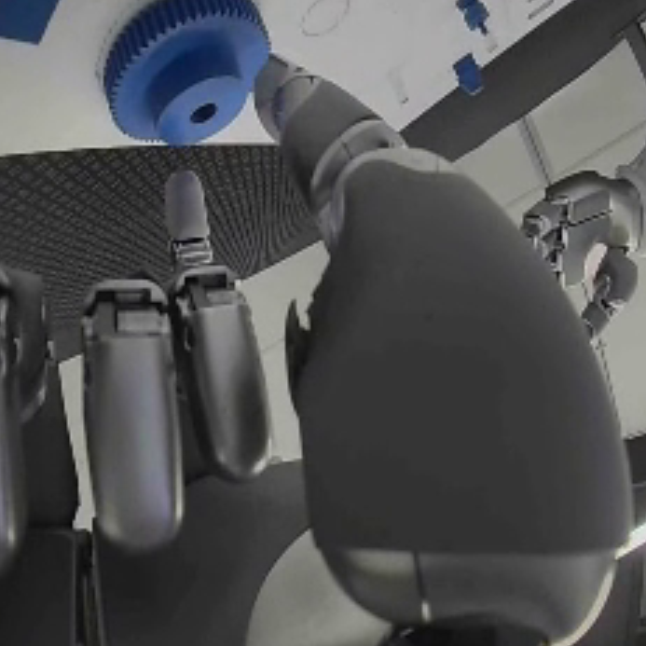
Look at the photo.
Between the spot at (155, 60) and the spot at (605, 76), which is further from where the shot was taken?
=> The spot at (605, 76) is the more distant one.
What's the z-distance of the blue gear at (199, 68) from the camera?
=> 0.100 meters from the camera.
Tell me if the spot at (541, 113) is farther away than the spot at (213, 107).
=> yes
The spot at (605, 348) — depth?
=> About 1.247 meters.
How far into the scene is the spot at (468, 32), counting from the camera?
=> 0.226 meters.
